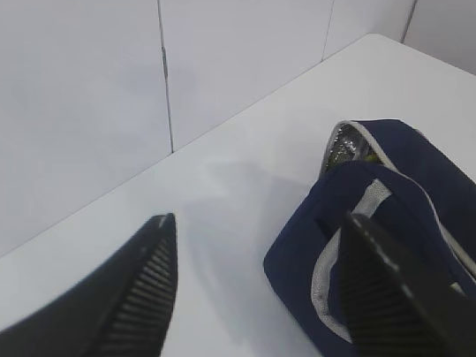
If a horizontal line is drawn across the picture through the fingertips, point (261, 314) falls below it.
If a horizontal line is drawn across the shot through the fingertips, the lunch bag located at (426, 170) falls above it.
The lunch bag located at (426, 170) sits 34 centimeters from the gripper's fingertips.
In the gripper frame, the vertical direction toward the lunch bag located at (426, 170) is down.
